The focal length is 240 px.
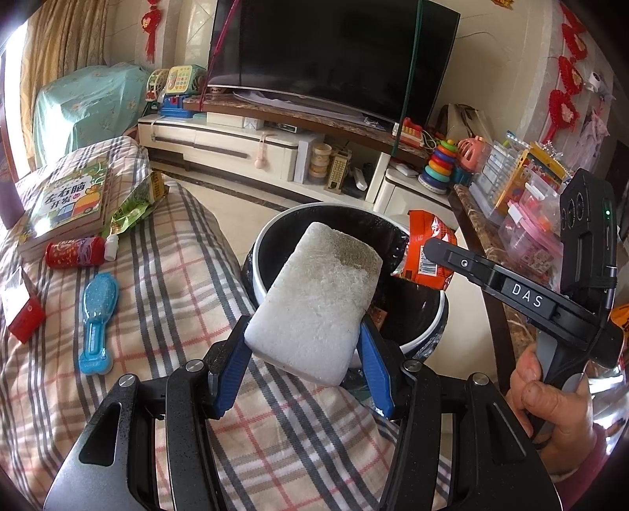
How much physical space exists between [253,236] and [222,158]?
0.502 meters

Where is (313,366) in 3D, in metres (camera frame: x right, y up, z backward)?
(0.004, -0.046, -0.095)

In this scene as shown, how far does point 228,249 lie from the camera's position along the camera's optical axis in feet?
0.944

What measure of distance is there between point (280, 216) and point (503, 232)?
564mm

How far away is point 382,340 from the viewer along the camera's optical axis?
92 millimetres

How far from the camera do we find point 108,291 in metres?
0.169

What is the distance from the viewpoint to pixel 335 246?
0.430 feet

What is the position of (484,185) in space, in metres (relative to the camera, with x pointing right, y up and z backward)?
(0.543, 0.219, -0.552)

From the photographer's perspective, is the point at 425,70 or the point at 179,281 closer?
the point at 179,281

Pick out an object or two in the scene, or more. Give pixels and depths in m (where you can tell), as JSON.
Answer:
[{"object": "white foam block", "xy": [319, 299], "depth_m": 0.112}, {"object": "red box", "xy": [22, 311]}, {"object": "TV stand", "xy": [275, 138], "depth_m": 1.021}, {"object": "red can", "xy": [75, 256]}, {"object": "small white bottle", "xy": [111, 246], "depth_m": 0.205}, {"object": "cluttered marble counter", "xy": [488, 240], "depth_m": 0.452}]

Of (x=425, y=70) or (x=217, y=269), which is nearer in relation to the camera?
(x=217, y=269)

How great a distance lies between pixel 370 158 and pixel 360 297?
131.5 cm

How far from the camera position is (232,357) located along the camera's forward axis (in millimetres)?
84

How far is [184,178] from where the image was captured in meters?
1.229

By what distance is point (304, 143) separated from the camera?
100.4cm

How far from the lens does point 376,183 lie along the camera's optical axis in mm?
1050

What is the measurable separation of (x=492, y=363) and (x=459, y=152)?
0.852 metres

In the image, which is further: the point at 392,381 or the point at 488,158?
the point at 488,158
